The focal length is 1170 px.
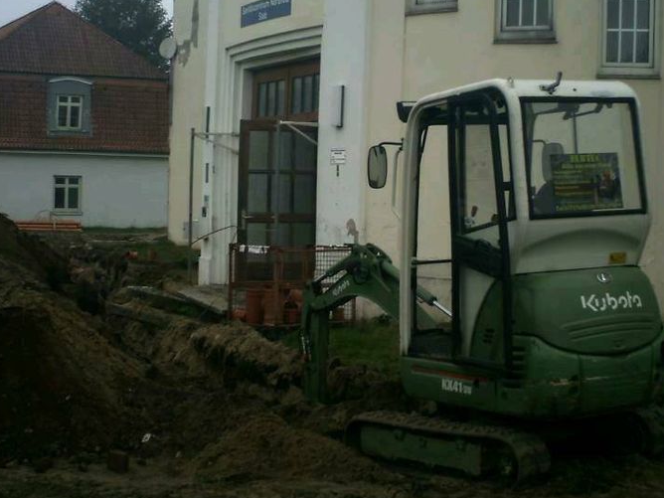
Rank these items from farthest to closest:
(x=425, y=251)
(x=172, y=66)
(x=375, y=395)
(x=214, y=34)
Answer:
(x=172, y=66) > (x=214, y=34) > (x=425, y=251) > (x=375, y=395)

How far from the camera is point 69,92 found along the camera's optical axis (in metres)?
43.5

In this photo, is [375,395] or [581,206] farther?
[375,395]

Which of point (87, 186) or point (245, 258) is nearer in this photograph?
point (245, 258)

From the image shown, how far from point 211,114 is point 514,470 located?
1172 centimetres

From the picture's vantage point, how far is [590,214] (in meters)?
7.44

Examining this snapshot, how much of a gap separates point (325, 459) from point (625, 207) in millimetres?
2573

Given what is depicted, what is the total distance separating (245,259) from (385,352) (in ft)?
9.77

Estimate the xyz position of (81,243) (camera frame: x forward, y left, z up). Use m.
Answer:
(26.01, 5.59, 0.13)

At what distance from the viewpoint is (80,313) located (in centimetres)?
1102

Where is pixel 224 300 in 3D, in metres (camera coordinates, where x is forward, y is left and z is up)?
(15.17, 1.40, -0.67)

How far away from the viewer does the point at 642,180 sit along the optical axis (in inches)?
305

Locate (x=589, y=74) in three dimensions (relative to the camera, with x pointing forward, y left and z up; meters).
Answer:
(13.71, -3.03, 2.05)

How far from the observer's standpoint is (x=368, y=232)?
14672 millimetres

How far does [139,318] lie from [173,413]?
5.06 meters

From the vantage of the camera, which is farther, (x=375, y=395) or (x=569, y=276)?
(x=375, y=395)

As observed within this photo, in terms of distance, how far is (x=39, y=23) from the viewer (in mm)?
45831

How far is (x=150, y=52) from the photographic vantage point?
2790 inches

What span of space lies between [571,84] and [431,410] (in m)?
2.54

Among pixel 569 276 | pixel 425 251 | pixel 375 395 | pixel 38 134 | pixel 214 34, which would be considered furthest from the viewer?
pixel 38 134

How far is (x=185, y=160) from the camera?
24693mm

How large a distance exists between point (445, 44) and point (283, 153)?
3.19 metres

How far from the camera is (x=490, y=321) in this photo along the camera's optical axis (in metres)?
7.46
